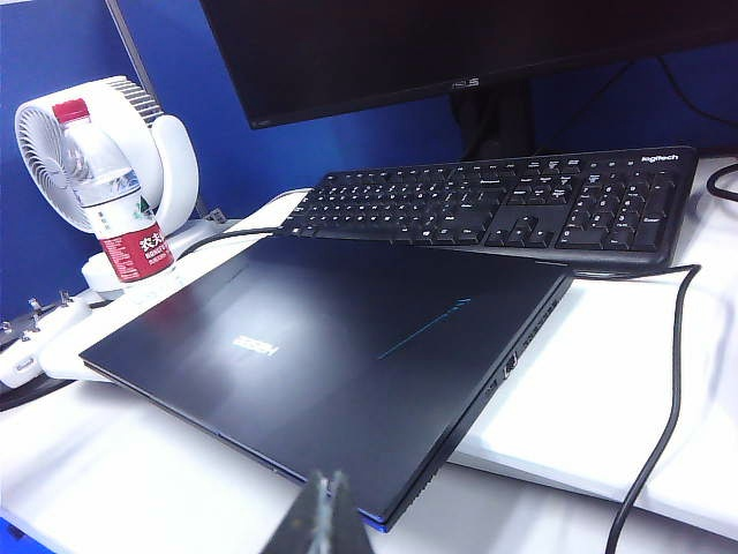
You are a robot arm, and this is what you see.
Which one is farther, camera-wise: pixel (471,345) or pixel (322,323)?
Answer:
Pixel (322,323), it's more distant.
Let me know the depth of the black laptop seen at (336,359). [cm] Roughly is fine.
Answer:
That's 36 cm.
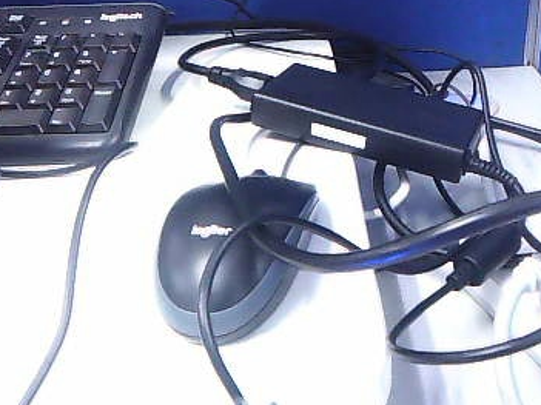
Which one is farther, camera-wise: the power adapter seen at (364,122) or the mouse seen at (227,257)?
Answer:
The power adapter, it's more distant.
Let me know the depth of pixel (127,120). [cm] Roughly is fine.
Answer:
That's 43 cm.
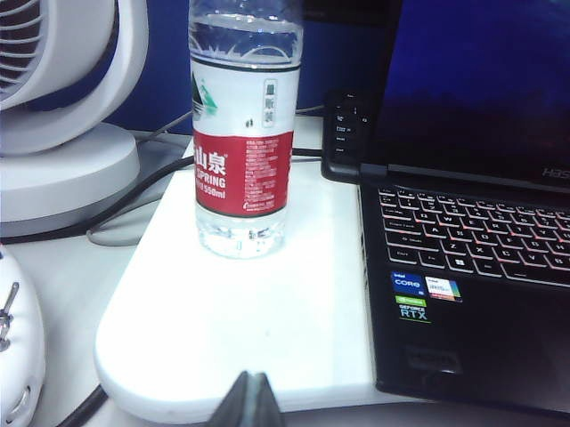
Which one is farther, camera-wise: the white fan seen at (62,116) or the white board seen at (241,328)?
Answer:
The white fan, it's more distant.
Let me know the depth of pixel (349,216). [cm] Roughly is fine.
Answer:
That's 33 cm.
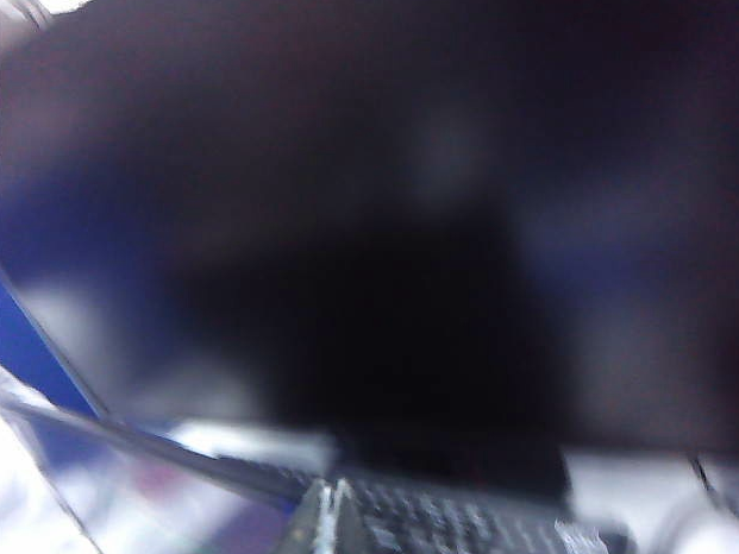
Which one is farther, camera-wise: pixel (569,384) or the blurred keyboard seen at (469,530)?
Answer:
The blurred keyboard seen at (469,530), it's more distant.
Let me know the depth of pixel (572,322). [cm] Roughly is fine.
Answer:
That's 27 cm.
